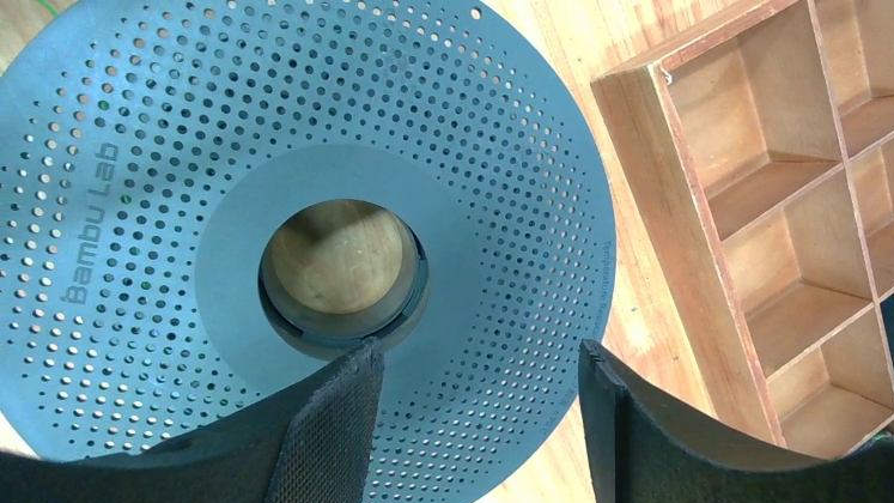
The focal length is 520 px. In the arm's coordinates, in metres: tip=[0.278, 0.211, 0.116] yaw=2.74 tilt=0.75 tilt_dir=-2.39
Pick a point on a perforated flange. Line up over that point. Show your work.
Perforated flange: at (210, 114)
Spot straight below the gripper: (450, 321)
Gap right in the picture ≈ -0.069 m
Gap up in the picture ≈ 0.067 m
Picture right, in the arm's axes = (cos(yaw), sin(yaw)) = (cos(2.74), sin(2.74)) = (-0.920, 0.391)
Picture up, in the arm's axes = (-sin(yaw), cos(yaw)) = (-0.391, -0.920)
Move = gap right × picture right + gap up × picture up = -0.069 × (-0.920, 0.391) + 0.067 × (-0.391, -0.920) = (0.037, -0.089) m
New position = tip + move = (0.278, 0.211) + (0.037, -0.089) = (0.315, 0.122) m
Distance to move = √(0.037² + (-0.089)²) = 0.096 m
Lined up before moving (within 0.02 m)? 0.096 ≥ 0.02, so no
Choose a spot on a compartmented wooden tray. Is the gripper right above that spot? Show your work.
Compartmented wooden tray: at (812, 120)
Spot straight below the gripper: (450, 321)
Gap right in the picture ≈ 0.194 m
Gap up in the picture ≈ 0.078 m
Picture right, in the arm's axes = (cos(yaw), sin(yaw)) = (cos(2.74), sin(2.74)) = (-0.920, 0.391)
Picture up, in the arm's axes = (-sin(yaw), cos(yaw)) = (-0.391, -0.920)
Move = gap right × picture right + gap up × picture up = 0.194 × (-0.920, 0.391) + 0.078 × (-0.391, -0.920) = (-0.209, 0.004) m
New position = tip + move = (0.278, 0.211) + (-0.209, 0.004) = (0.069, 0.215) m
Distance to move = √((-0.209)² + 0.004²) = 0.209 m
Lined up (within 0.02 m)? 0.209 ≥ 0.02, so no
